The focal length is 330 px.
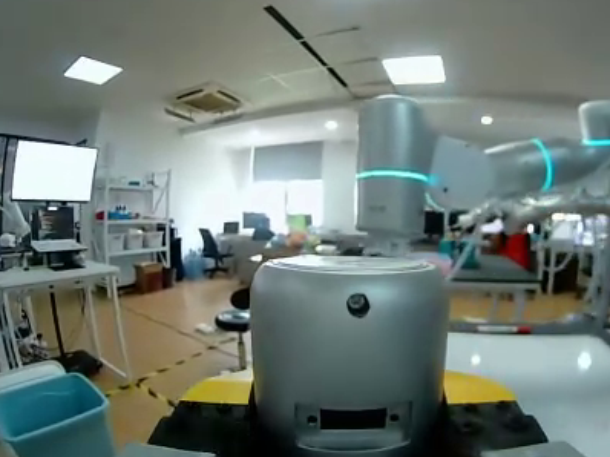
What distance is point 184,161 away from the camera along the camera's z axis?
17.073 feet

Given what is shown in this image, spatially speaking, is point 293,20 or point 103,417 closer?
point 103,417

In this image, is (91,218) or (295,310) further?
(91,218)

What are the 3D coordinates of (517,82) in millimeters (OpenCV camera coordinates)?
(2298, -1679, 2786)

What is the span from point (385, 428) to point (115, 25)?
3.09 m

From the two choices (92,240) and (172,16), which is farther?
(92,240)

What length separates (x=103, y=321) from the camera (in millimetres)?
2754

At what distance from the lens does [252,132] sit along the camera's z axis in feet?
17.02

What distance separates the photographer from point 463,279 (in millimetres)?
1481

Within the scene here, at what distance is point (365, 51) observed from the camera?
274.9 cm

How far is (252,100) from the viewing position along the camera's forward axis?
4.16 metres

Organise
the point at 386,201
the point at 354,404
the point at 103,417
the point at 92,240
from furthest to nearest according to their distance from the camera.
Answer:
1. the point at 92,240
2. the point at 103,417
3. the point at 386,201
4. the point at 354,404

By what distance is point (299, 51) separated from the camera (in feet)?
9.19

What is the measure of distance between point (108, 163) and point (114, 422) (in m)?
3.87

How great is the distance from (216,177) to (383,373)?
5.98 metres

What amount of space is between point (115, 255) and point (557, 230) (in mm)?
6075

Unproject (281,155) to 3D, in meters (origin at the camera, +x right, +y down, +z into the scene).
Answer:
(-0.430, -1.258, 5.550)

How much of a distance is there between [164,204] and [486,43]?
482.6 cm

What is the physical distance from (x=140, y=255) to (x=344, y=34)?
392.6 centimetres

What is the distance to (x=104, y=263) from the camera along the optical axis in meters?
3.73

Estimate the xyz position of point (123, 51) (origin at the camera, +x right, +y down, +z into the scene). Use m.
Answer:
(-1.839, -1.692, 2.461)

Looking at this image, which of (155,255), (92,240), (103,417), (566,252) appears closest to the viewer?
(103,417)

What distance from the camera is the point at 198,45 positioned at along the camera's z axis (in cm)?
258.8
